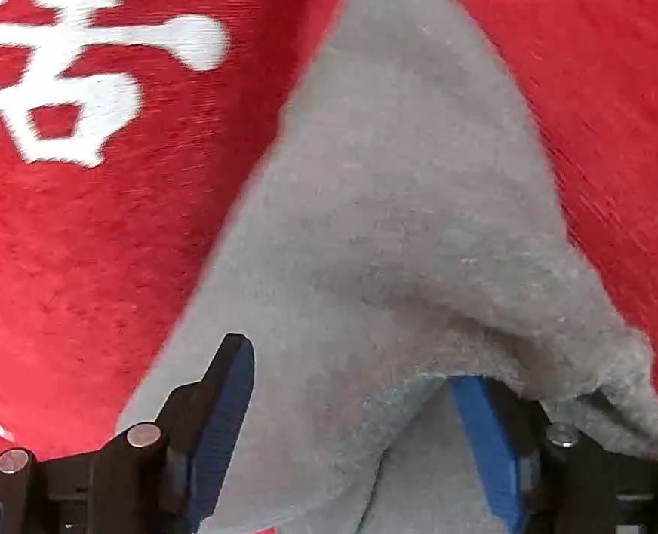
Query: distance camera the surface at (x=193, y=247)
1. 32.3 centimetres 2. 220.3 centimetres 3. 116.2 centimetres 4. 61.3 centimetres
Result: 1.
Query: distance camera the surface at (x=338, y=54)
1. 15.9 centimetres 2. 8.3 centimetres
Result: 1.
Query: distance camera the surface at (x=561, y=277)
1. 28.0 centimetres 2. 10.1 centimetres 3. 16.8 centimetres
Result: 2.
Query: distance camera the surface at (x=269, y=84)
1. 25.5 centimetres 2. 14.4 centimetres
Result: 1.
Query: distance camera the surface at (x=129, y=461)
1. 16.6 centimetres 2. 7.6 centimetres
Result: 2.
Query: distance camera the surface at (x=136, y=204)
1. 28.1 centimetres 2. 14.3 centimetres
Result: 1.
